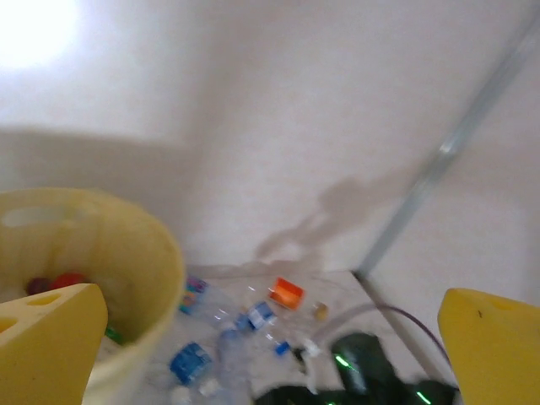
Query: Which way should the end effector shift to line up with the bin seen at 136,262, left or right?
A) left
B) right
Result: A
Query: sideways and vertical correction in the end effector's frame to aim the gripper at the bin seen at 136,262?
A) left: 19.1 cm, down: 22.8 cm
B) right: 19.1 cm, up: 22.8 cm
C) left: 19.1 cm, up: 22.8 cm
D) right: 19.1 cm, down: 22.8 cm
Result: A
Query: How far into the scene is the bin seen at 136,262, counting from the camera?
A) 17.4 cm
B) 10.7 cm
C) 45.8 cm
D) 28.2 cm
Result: C
